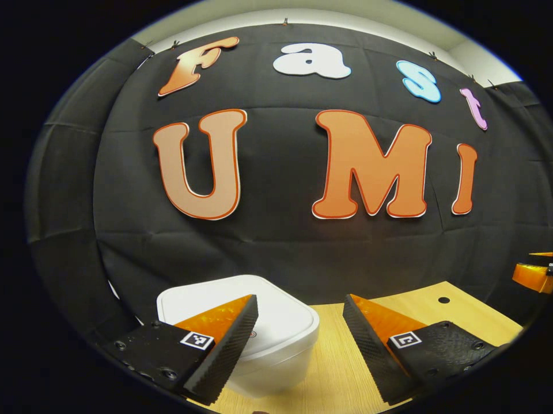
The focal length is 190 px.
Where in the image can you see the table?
(333, 368)

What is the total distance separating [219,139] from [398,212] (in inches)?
19.96

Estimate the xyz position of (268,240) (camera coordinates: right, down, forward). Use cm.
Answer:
(-2.3, 9.9, 47.9)

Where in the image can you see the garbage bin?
(275,350)

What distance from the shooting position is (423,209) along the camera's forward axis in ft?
1.341

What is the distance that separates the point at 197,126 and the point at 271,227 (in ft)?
1.201

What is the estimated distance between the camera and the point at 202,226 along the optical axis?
0.482 metres

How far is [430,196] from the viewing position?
0.405 metres

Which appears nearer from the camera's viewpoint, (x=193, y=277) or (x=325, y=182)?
(x=325, y=182)

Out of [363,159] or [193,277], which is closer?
[363,159]

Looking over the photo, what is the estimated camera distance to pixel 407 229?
439 millimetres

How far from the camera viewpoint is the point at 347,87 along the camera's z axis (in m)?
0.365

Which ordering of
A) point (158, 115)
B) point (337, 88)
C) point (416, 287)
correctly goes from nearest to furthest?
1. point (337, 88)
2. point (158, 115)
3. point (416, 287)

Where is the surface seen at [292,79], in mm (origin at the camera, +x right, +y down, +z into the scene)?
(28, -385, 377)

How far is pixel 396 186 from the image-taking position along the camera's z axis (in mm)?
398

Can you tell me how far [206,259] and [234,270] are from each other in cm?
9.3

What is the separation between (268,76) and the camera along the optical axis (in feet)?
1.249

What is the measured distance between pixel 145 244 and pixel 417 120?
946 millimetres

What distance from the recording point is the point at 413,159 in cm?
36.9
